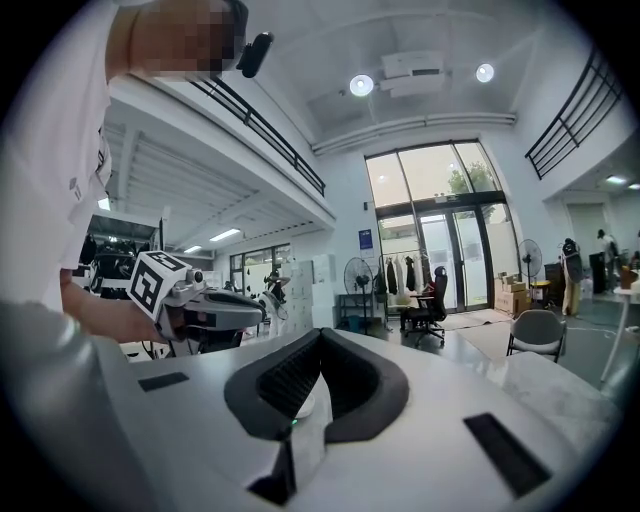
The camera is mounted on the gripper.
Prompt: how far away is pixel x=295, y=266 from the camera in this shot
Measure in metres. Round it.
Response: The distance between the lens and pixel x=295, y=266 is 3.6 m.

Prompt: Tell which is farther away: pixel x=269, y=246 or pixel x=335, y=185.
Response: In this photo, of pixel x=269, y=246 and pixel x=335, y=185, the more distant one is pixel x=269, y=246.

Prompt: How much greater is the camera distance to pixel x=337, y=261 than to pixel x=299, y=187 in metres? Round it.
Response: Subtracting the depth of pixel x=299, y=187 from that of pixel x=337, y=261 gives 1.2 m.

